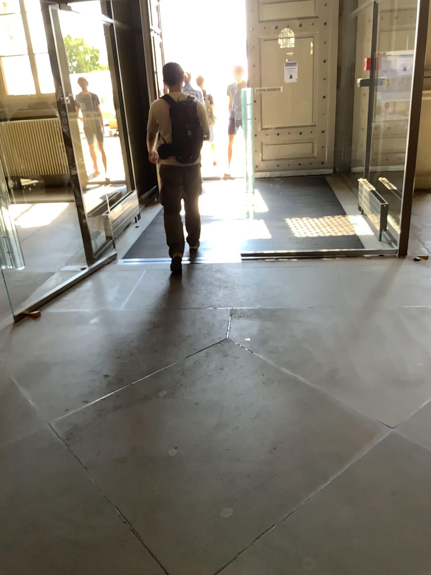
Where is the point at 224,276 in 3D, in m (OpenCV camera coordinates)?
(0.09, -0.04, 4.23)

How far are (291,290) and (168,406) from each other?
5.45 ft

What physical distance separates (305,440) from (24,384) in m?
1.69

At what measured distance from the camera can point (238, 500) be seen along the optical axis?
2.00 metres

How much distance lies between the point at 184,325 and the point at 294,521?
1.76m

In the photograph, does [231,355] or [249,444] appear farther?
[231,355]

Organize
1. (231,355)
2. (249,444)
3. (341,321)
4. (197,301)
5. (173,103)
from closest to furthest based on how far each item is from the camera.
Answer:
1. (249,444)
2. (231,355)
3. (341,321)
4. (197,301)
5. (173,103)

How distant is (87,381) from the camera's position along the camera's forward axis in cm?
287

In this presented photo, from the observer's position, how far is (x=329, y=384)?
2697 millimetres

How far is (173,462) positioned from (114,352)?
43.6 inches

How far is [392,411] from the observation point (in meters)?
2.44

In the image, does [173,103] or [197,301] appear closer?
[197,301]

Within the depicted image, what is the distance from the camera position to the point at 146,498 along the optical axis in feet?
6.70

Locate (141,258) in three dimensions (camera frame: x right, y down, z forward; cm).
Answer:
(-74, -23, 484)

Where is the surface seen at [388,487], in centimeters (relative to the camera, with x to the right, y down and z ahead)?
(73, 86, 201)

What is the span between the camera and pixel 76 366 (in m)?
3.04

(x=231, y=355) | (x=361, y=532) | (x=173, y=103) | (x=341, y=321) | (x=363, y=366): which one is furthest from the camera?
(x=173, y=103)

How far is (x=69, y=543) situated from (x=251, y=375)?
4.36 feet

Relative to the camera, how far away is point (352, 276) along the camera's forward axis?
409cm

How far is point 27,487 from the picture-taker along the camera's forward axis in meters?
2.14

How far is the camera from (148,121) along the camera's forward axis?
443cm

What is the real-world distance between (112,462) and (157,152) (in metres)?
2.97

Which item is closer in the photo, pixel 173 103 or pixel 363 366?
pixel 363 366
